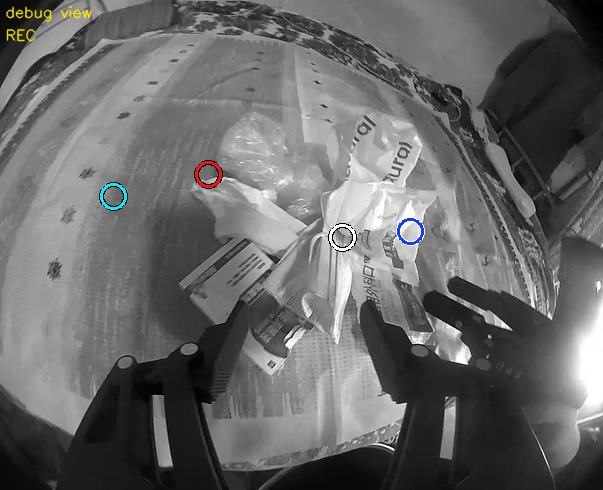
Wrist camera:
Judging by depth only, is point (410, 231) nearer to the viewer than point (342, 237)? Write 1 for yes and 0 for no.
1

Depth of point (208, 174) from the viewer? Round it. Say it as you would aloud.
Nine inches

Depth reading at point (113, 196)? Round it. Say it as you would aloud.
Seven inches

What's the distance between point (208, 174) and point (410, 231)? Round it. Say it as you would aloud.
Nine inches

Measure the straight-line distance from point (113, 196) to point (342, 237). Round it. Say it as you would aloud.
Ten inches

